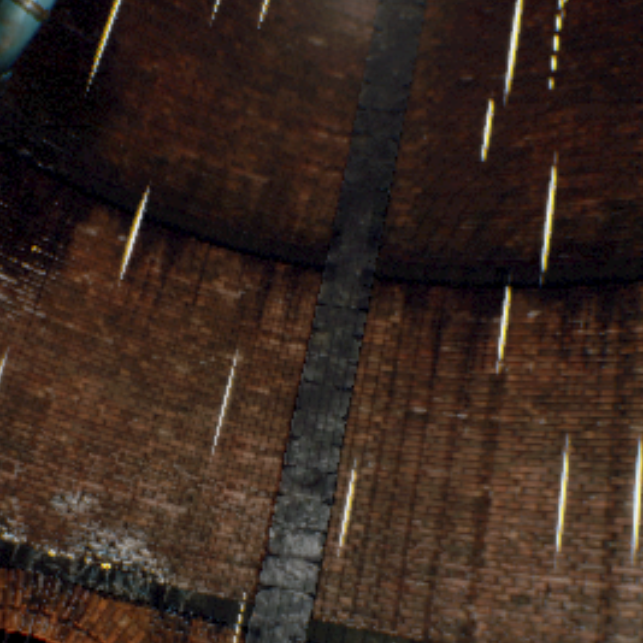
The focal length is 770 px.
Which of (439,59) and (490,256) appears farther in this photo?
(439,59)

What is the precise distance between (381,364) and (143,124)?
4.76 metres

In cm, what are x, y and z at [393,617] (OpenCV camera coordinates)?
(83, 350, 883)

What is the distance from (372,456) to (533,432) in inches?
76.0

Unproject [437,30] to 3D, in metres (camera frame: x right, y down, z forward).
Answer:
(1.53, -4.02, 12.13)

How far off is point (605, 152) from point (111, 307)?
6.75 m

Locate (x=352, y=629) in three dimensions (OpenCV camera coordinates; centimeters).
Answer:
(36, 362, 870)

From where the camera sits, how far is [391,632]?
8.75 metres

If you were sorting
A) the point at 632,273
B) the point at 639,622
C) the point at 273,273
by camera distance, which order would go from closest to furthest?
1. the point at 639,622
2. the point at 632,273
3. the point at 273,273

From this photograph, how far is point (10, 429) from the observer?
8777 millimetres

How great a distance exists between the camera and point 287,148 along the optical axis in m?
11.8

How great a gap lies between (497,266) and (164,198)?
15.1 ft

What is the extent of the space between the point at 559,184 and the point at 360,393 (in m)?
3.89

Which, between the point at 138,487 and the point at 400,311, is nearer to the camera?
the point at 138,487

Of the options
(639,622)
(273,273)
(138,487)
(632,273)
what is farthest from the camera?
(273,273)

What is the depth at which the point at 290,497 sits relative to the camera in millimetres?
9365

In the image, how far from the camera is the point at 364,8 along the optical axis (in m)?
12.2

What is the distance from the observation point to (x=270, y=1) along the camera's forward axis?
1200 centimetres

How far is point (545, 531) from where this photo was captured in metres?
9.01

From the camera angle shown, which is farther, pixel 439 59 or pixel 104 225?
pixel 439 59

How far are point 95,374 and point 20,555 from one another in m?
2.47

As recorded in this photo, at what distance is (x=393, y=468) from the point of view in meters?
9.75

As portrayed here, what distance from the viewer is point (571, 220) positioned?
10980mm
